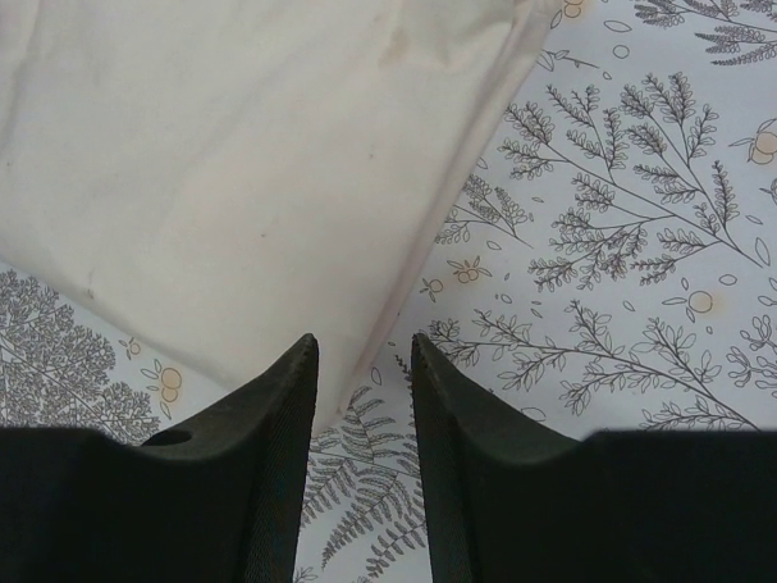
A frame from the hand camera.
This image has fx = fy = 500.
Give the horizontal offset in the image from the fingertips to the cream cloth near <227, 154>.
Left 2.3 inches.
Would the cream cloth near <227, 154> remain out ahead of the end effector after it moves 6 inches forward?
No.
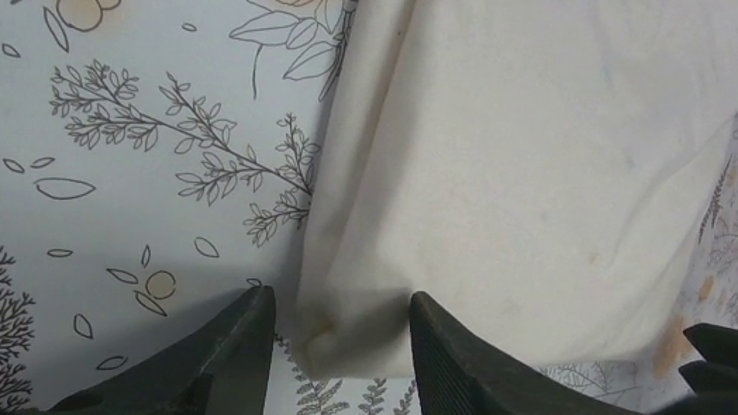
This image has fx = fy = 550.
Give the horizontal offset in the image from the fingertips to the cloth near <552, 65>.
Right 2.7 inches.
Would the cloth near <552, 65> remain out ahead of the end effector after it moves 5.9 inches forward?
No.
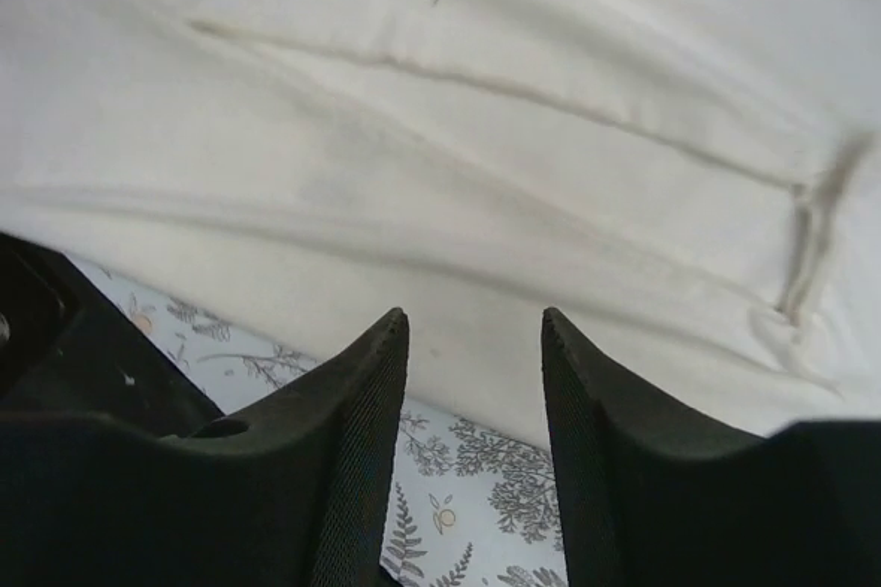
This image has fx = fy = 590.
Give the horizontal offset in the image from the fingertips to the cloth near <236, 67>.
Left 4.6 inches.
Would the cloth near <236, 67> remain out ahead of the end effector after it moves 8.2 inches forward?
No.
